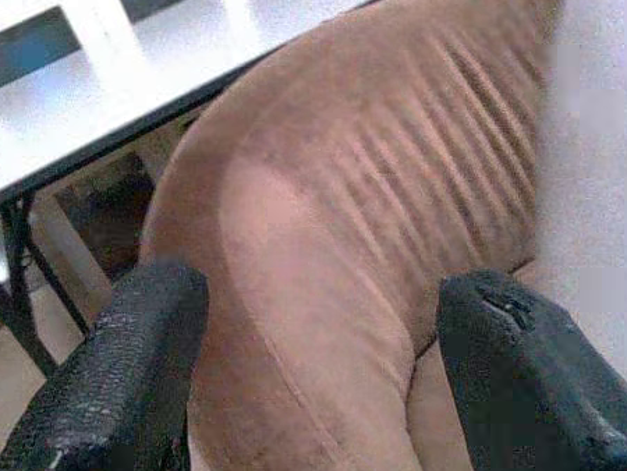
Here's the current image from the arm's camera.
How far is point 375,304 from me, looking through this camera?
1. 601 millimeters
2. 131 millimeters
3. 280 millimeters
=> 1
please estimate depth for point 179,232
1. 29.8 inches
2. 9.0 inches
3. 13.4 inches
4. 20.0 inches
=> 4
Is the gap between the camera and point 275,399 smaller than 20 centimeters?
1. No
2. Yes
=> 1
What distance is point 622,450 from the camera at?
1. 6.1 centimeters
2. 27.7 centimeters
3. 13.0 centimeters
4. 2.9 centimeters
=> 1
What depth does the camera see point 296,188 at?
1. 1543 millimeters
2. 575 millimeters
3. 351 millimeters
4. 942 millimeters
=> 2
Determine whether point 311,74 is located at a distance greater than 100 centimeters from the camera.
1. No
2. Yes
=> 1
